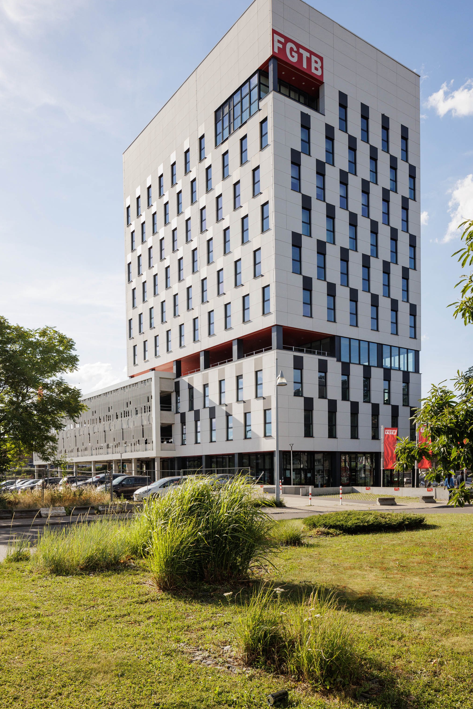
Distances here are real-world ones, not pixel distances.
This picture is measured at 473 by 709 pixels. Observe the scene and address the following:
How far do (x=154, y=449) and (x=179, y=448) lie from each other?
274 centimetres

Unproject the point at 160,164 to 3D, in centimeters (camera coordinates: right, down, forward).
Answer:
(-918, -2287, 6300)

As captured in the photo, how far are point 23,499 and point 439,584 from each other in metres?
24.1

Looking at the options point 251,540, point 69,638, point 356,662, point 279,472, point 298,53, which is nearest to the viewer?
point 356,662

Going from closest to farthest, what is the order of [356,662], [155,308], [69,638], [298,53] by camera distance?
[356,662]
[69,638]
[298,53]
[155,308]

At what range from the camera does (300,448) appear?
43179mm

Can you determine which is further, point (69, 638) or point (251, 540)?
point (251, 540)

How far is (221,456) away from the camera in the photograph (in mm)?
51525

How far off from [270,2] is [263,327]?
26.8 m

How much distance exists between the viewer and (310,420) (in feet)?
145

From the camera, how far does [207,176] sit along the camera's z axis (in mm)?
53388

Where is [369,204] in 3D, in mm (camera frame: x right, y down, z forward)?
(13082, -14716, 51254)

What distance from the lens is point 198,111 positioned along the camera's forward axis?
54701mm

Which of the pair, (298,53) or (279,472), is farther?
(298,53)

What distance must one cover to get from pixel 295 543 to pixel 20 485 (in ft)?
179

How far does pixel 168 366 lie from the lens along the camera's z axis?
62.7 meters

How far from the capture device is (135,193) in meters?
69.5

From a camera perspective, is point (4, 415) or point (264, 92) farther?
point (264, 92)

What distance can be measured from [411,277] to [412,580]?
4976 centimetres

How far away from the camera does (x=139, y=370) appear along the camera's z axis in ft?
223

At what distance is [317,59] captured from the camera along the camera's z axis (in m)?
46.2

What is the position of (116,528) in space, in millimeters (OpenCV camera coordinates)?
(-2754, 3993, 12219)

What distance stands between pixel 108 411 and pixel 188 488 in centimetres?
6323
